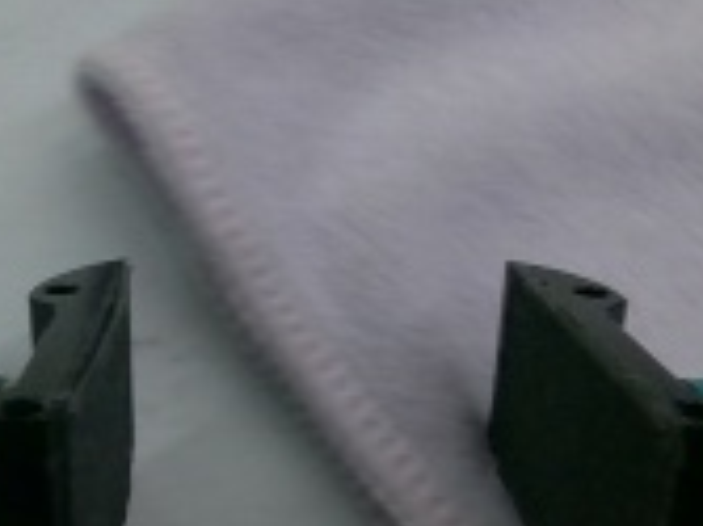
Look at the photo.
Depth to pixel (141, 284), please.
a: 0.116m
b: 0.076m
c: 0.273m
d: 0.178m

a

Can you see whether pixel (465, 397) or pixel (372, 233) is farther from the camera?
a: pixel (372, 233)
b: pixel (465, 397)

a

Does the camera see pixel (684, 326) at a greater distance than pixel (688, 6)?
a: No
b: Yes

a

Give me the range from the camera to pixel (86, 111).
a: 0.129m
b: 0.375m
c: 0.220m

a

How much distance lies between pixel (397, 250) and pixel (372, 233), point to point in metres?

0.004m

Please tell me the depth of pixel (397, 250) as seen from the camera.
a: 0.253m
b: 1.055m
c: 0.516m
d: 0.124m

d

